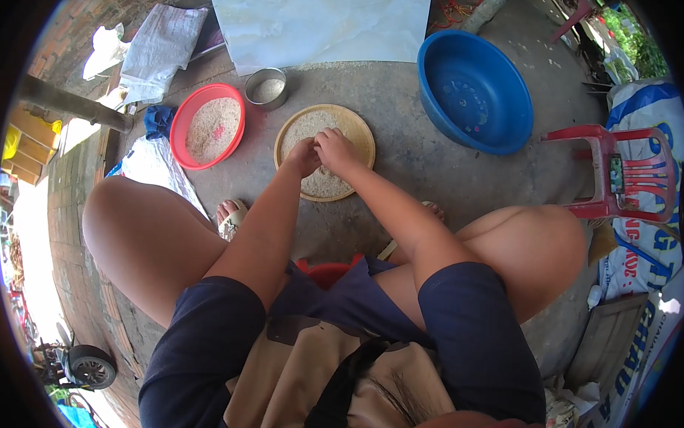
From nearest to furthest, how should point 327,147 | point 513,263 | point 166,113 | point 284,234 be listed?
point 513,263 → point 284,234 → point 327,147 → point 166,113

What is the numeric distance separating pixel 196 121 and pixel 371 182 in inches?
23.17

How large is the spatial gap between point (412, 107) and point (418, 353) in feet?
2.064

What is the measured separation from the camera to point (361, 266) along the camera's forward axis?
1.445ft

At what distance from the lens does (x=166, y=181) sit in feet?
1.842

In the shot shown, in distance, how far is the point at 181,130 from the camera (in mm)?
555

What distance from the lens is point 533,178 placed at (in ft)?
2.018

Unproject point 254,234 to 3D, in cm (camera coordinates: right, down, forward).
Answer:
(-11.6, 2.8, 28.8)

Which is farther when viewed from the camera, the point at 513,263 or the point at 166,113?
the point at 166,113

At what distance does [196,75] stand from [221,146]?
0.339 m

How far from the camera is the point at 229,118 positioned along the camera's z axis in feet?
1.914

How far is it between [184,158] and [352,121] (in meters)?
0.512

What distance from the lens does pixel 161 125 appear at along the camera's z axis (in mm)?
556

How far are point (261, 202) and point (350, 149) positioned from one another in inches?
8.78

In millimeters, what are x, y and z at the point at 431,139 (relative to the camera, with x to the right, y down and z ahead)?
(261, -219, 608)

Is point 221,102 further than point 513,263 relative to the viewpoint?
Yes

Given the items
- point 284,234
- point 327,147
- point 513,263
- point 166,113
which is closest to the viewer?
point 513,263

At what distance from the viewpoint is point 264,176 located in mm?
610

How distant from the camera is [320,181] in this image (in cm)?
59.9

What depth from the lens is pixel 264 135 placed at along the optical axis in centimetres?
60.8

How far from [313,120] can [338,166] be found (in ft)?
0.756

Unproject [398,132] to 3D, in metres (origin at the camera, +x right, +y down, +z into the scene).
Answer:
(0.160, -0.232, 0.609)

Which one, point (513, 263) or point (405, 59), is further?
point (405, 59)
